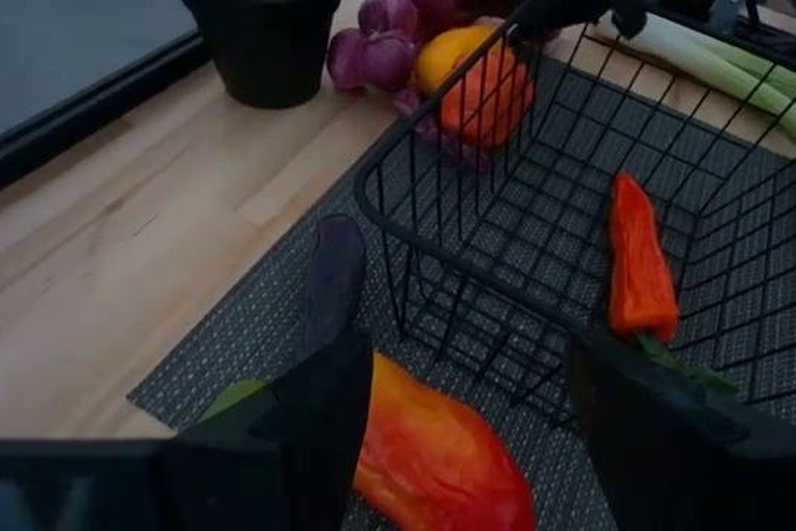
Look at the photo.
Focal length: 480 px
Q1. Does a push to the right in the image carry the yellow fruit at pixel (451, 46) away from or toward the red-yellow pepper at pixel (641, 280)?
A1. toward

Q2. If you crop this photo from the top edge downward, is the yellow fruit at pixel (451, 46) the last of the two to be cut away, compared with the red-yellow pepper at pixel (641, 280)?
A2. no

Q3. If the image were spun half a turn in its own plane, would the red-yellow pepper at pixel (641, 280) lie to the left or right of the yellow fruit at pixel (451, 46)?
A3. left

